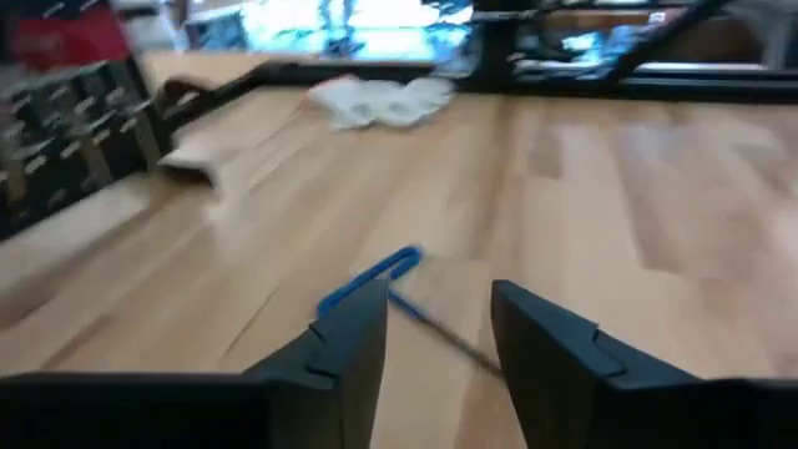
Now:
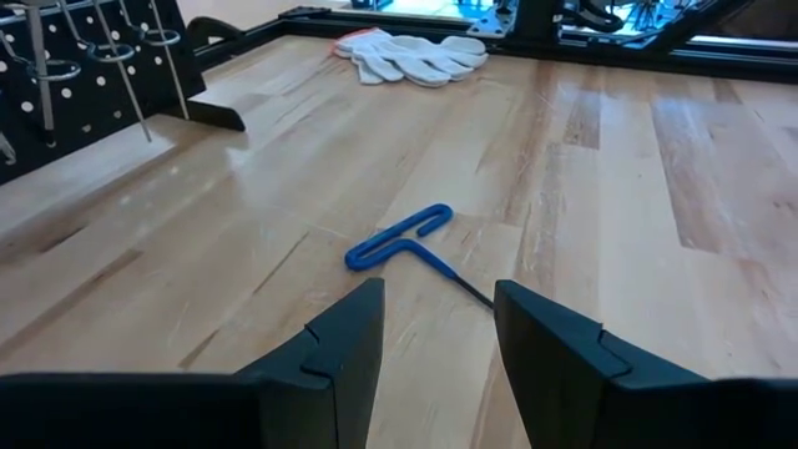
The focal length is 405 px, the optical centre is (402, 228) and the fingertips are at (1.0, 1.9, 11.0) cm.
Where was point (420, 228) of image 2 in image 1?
[393, 271]
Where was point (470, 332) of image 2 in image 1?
[443, 373]
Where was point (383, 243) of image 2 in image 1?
[356, 290]
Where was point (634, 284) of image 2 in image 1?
[599, 312]
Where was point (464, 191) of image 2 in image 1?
[434, 230]
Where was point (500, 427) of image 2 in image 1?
out of view
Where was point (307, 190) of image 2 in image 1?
[280, 239]
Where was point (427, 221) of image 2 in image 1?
[398, 263]
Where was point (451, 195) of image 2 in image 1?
[422, 235]
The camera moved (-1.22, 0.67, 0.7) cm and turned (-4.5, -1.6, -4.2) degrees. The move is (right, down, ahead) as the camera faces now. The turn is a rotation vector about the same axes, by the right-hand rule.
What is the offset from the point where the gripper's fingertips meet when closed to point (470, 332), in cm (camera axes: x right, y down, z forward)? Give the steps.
Match in image 1: (443, 373)
Lens distortion: small
With the camera's turn undone = (443, 373) rotated by (4.5, 1.6, 4.2) degrees = (444, 341)
Parallax in x = 444 - 470 = -26 px
Pixels from centre = 444 - 402 = 42 px
Depth = (focal length * move right - pixels from centre * move ahead) / parallax = (405 * (-1.22) - 42 * 0.7) / (-26) = (-494.1 - 29.4) / (-26) = -523.5 / (-26) = 20.1 cm
Right of the camera = (x - centre x) * depth / focal length = (470 - 402) * 20.1 / 405 = 3.4 cm
Down from the camera = (y - centre y) * depth / focal length = (332 - 228) * 20.1 / 405 = 5.2 cm
Offset = (right, down, depth) - fingertips = (3.4, 5.2, 20.1) - (1.0, 1.9, 11.0) = (2.4, 3.3, 9.1) cm
Between the fingers? no
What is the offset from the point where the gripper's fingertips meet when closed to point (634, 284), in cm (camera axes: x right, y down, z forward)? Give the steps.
Match in image 1: (599, 312)
Lens distortion: small
With the camera's turn undone = (599, 312) rotated by (4.5, 1.6, 4.2) degrees = (605, 295)
Parallax in x = 605 - 634 = -29 px
Pixels from centre = 605 - 402 = 203 px
Depth = (focal length * move right - pixels from centre * move ahead) / parallax = (405 * (-1.22) - 203 * 0.7) / (-29) = (-494.1 - 142.1) / (-29) = -636.2 / (-29) = 21.9 cm
Right of the camera = (x - centre x) * depth / focal length = (634 - 402) * 21.9 / 405 = 12.5 cm
Down from the camera = (y - centre y) * depth / focal length = (284 - 228) * 21.9 / 405 = 3.0 cm
Offset = (right, down, depth) - fingertips = (12.5, 3.0, 21.9) - (1.0, 1.9, 11.0) = (11.5, 1.1, 10.9) cm
Between the fingers? no
